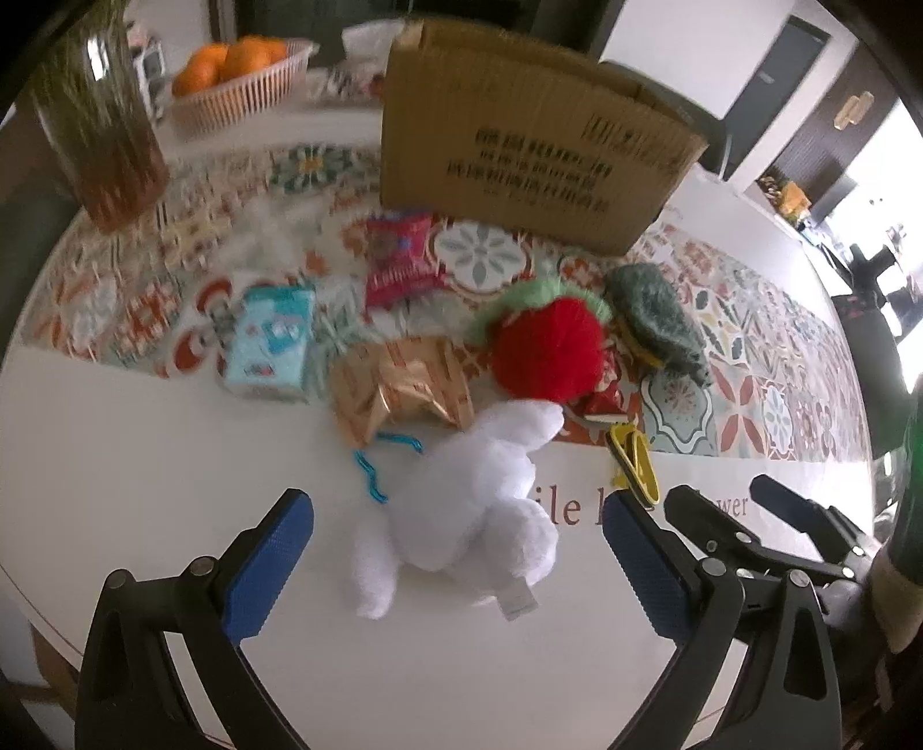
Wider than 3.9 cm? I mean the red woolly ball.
yes

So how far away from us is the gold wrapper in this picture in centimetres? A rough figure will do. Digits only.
19

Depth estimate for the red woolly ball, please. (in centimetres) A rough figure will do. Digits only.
20

